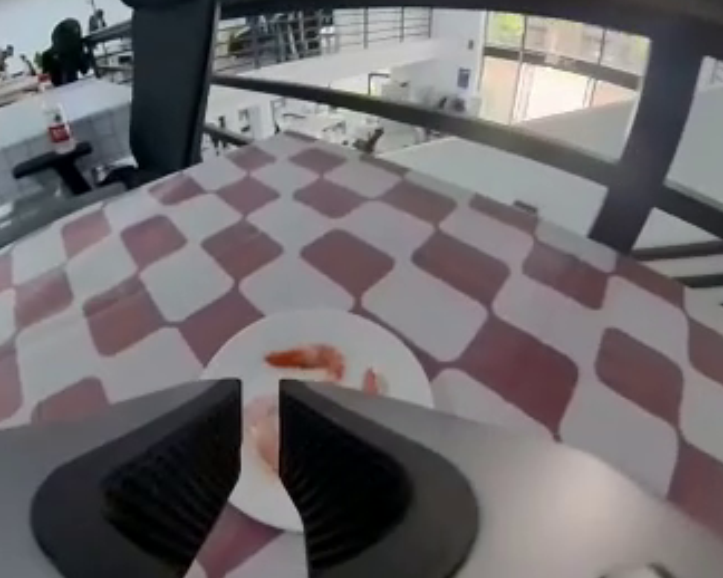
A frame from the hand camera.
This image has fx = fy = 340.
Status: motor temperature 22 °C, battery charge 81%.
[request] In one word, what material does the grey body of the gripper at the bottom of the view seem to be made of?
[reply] Metal
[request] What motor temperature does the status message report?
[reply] The motor temperature is 22 °C.
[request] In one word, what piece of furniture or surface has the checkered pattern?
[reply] Table
[request] closer to camera: the spot at pixel column 128, row 106 or the spot at pixel column 3, row 264?
[reply] Should be the spot at pixel column 3, row 264.
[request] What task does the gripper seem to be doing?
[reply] Handling food on a dish
